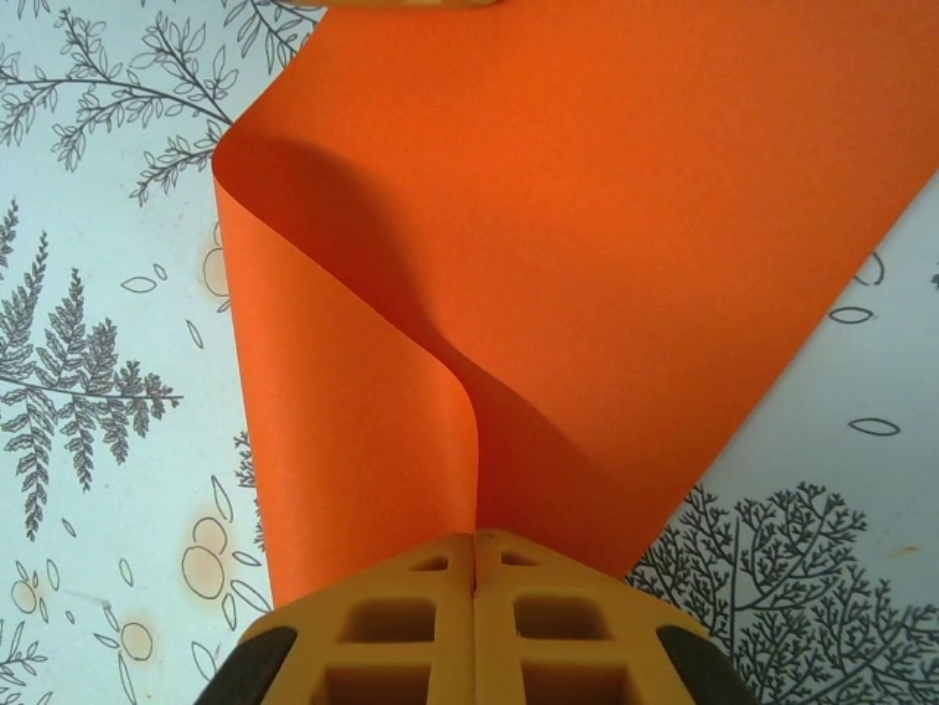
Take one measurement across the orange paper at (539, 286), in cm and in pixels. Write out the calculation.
Real span ≈ 9.9 cm
Endpoints: (234, 313), (863, 258)
Span in the image = √((863 − 234)² + (313 − 258)²) = 631 px
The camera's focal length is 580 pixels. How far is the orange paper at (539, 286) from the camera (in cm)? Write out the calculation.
Distance from the camera = focal length × real span / span in the image = 580 × 9.9 / 631 = 9.1 cm
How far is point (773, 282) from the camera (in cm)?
8.0
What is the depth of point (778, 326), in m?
0.081
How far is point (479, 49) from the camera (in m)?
0.094
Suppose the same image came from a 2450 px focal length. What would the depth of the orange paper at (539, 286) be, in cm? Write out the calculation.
Distance from the camera = focal length × real span / span in the image = 2450 × 9.9 / 631 = 38.4 cm
